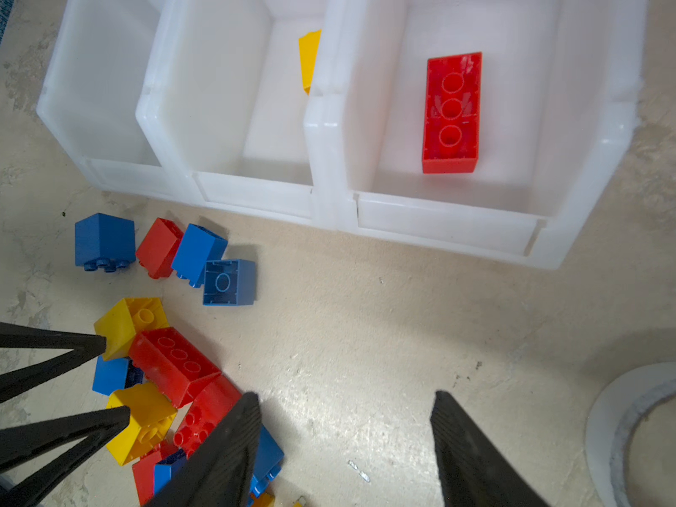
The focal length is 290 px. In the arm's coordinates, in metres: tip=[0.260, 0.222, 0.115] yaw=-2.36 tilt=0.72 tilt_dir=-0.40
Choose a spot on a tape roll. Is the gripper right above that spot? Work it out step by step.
Tape roll: at (651, 384)
Spot straight below the gripper: (393, 359)
Error right in the image ≈ 0.125 m
Error up in the image ≈ -0.002 m
Image right, in the arm's axes = (cos(yaw), sin(yaw)) = (cos(-2.36), sin(-2.36)) = (-0.710, -0.704)
Image up, in the arm's axes = (-sin(yaw), cos(yaw)) = (0.704, -0.710)
Move = error right · image right + error up · image up = 0.125 · (-0.710, -0.704) + (-0.002) · (0.704, -0.710) = (-0.090, -0.087) m
New position = tip + move = (0.260, 0.222) + (-0.090, -0.087) = (0.170, 0.135) m
Distance to move = √((-0.090)² + (-0.087)²) = 0.125 m
Lined up (within 0.02 m)? 0.125 ≥ 0.02, so no
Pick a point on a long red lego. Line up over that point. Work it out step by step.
Long red lego: at (453, 72)
Spot straight below the gripper: (393, 359)
Error right in the image ≈ 0.049 m
Error up in the image ≈ 0.166 m
Image right, in the arm's axes = (cos(yaw), sin(yaw)) = (cos(-2.36), sin(-2.36)) = (-0.710, -0.704)
Image up, in the arm's axes = (-sin(yaw), cos(yaw)) = (0.704, -0.710)
Move = error right · image right + error up · image up = 0.049 · (-0.710, -0.704) + 0.166 · (0.704, -0.710) = (0.082, -0.152) m
New position = tip + move = (0.260, 0.222) + (0.082, -0.152) = (0.342, 0.070) m
Distance to move = √(0.082² + (-0.152)²) = 0.173 m
Lined up before the move (within 0.02 m)? 0.173 ≥ 0.02, so no
